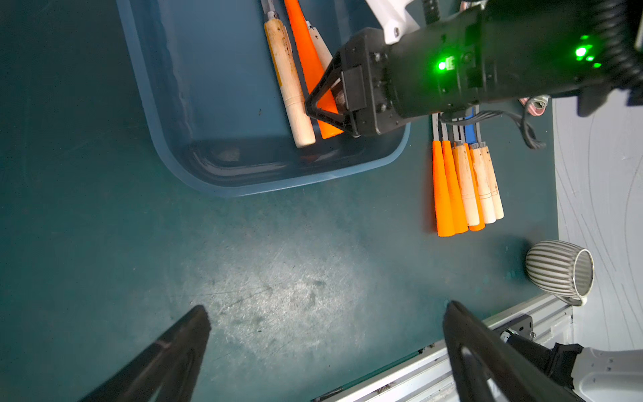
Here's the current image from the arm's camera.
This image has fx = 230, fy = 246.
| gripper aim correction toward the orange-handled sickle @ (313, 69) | Left 0.7cm, up 9.3cm. |
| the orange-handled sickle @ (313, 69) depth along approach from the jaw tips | 22.8cm. |
